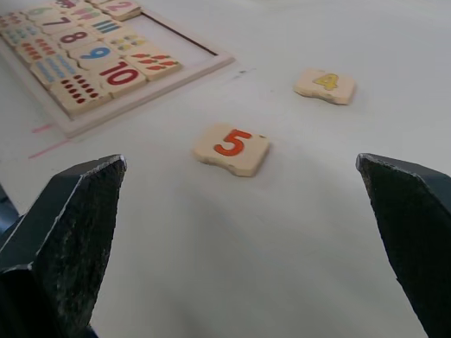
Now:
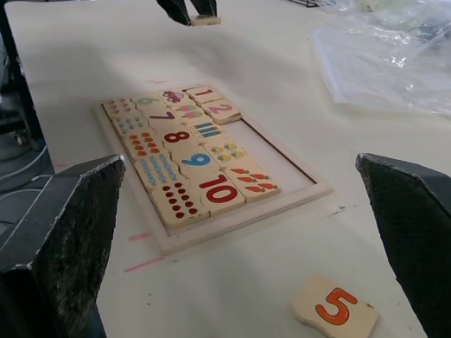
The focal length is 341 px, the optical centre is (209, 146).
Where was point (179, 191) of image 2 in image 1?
[78, 82]
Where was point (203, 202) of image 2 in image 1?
[104, 87]
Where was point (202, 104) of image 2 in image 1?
[99, 5]
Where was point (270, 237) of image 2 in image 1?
[173, 104]
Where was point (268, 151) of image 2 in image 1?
[169, 36]
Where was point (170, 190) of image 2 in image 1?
[69, 82]
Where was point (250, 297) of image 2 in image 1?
[155, 153]
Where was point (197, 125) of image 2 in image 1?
[95, 24]
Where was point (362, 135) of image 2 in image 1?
[262, 9]
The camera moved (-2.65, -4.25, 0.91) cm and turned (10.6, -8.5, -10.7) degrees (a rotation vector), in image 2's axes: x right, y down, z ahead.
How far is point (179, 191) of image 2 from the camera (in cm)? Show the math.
In image 1: (78, 82)
Lens distortion: small
Corrected for the turn = (78, 82) rotated by (-10.6, 8.5, 10.7) degrees = (143, 130)
Parallax in y = 130 − 191 = -61 px
Pixels from centre = 130 − 146 = -16 px
Depth = (focal length × move down − pixels from centre × move ahead) / parallax = (341 × (-4.25) − (-16) × 0.91) / (-61) = (-1449.25 − (-14.56)) / (-61) = -1434.69 / (-61) = 23.5 cm
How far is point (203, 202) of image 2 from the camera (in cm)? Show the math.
In image 1: (104, 87)
Lens distortion: small
Corrected for the turn = (104, 87) rotated by (-10.6, 8.5, 10.7) degrees = (165, 138)
Parallax in y = 138 − 202 = -64 px
Pixels from centre = 138 − 146 = -8 px
Depth = (focal length × move down − pixels from centre × move ahead) / parallax = (341 × (-4.25) − (-8) × 0.91) / (-64) = (-1449.25 − (-7.28)) / (-64) = -1441.97 / (-64) = 22.5 cm
